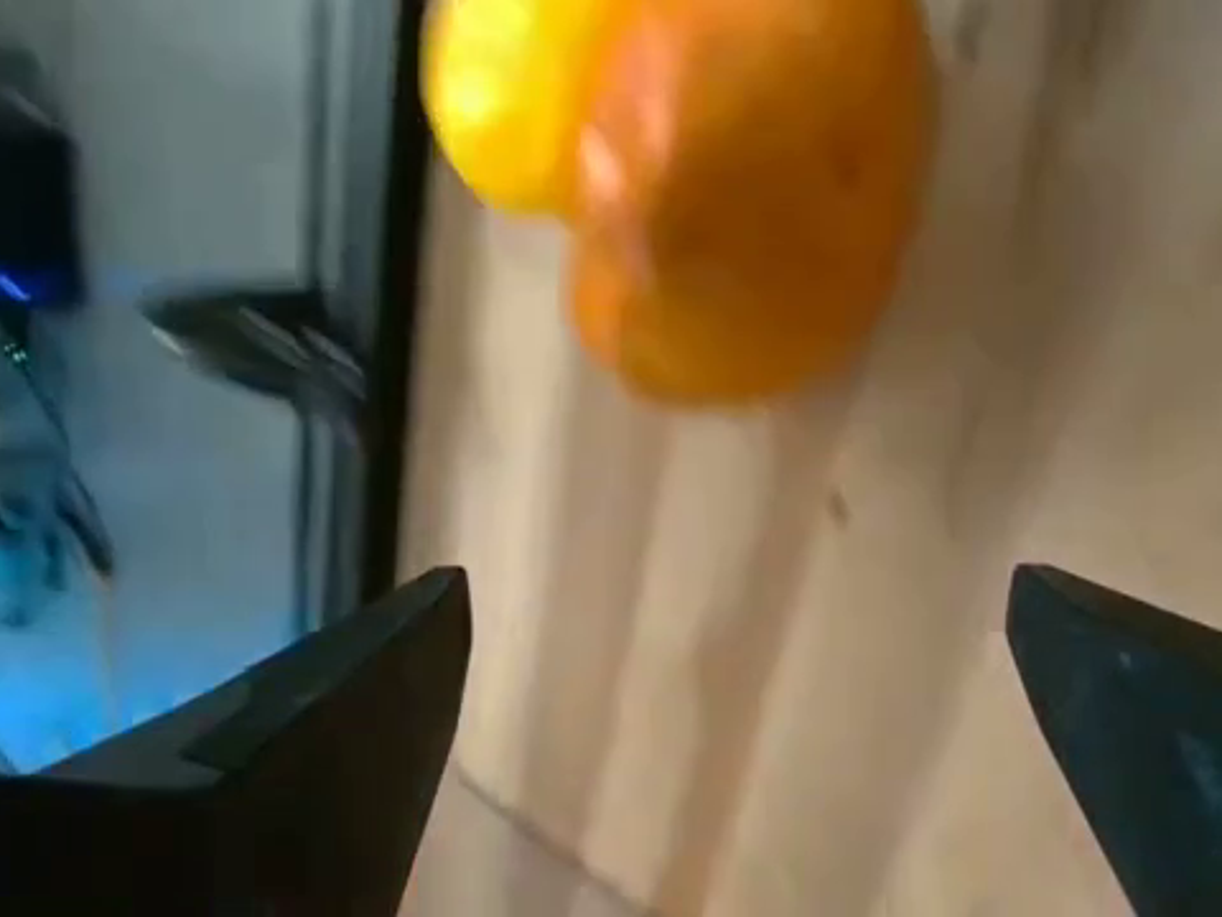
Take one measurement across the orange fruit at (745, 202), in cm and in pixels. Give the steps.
Real span ≈ 6.2 cm
Opposite edges: (574, 202), (917, 202)
Span in pixels = 917 − 574 = 343 px
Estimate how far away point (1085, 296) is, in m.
0.160
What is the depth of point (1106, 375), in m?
0.161
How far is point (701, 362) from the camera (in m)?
0.149
